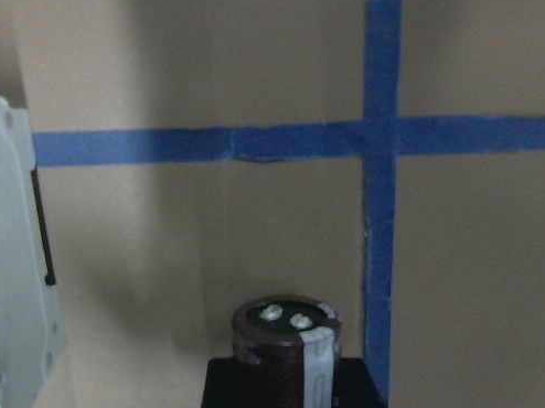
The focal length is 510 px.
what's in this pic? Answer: A dim close-up from a gripper camera of a dark cylindrical part with two metal terminals, on a tan surface marked with crossing strips of tape, with a pale object at one side.
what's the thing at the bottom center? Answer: It looks like a dark brown electrolytic capacitor.
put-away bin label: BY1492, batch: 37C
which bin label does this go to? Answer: BY1492
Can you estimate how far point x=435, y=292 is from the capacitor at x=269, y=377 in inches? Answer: 2.4 inches.
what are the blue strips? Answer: They're strips of tape stuck to the surface.
